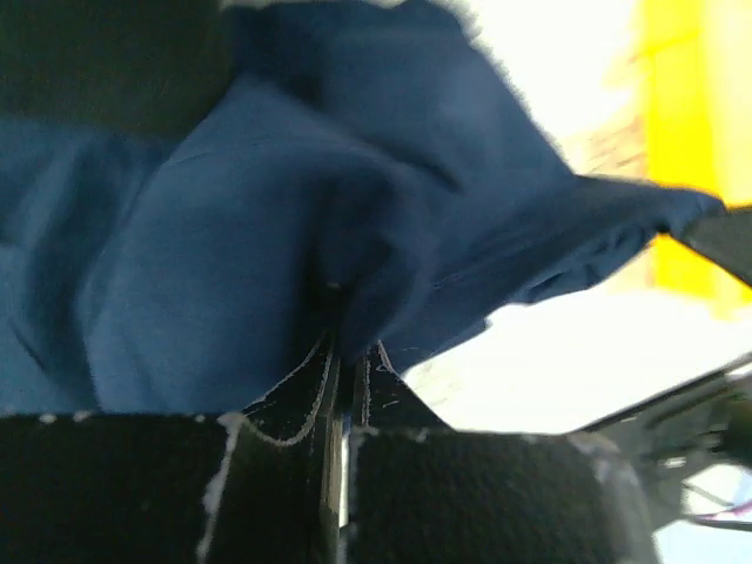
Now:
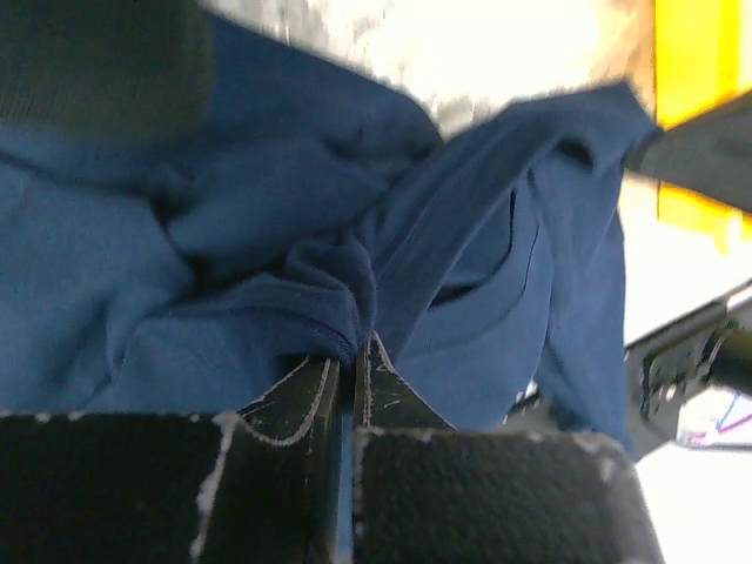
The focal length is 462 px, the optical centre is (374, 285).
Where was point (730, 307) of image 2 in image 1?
[732, 379]
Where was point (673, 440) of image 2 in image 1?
[684, 517]
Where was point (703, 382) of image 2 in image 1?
[713, 455]
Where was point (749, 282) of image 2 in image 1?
[748, 354]
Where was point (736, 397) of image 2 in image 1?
[746, 475]
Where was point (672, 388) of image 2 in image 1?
[676, 457]
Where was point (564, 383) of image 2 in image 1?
hidden
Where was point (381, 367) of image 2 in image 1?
on the gripper
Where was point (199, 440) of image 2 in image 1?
on the gripper
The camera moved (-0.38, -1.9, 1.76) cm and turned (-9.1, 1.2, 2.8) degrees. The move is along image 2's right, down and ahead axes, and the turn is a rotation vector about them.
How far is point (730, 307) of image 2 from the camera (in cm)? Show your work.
In image 1: (732, 379)
Lens distortion: small
Without the rotation = (732, 379) rotated by (9.1, -1.2, -2.8) degrees = (713, 287)
Parallax in y = 287 - 307 = -20 px
Pixels from centre = 287 - 285 = 2 px
Depth = (focal length · move down - pixels from centre · move ahead) / parallax = (462 · (-1.9) - 2 · 1.76) / (-20) = (-877.8 - 3.52) / (-20) = -881.32 / (-20) = 44.1 cm
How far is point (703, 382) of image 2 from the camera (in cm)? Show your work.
In image 1: (713, 455)
Lens distortion: small
Without the rotation = (713, 455) rotated by (9.1, -1.2, -2.8) degrees = (691, 359)
Parallax in y = 359 - 382 = -23 px
Pixels from centre = 359 - 285 = 74 px
Depth = (focal length · move down - pixels from centre · move ahead) / parallax = (462 · (-1.9) - 74 · 1.76) / (-23) = (-877.8 - 130.24) / (-23) = -1008.04 / (-23) = 43.8 cm
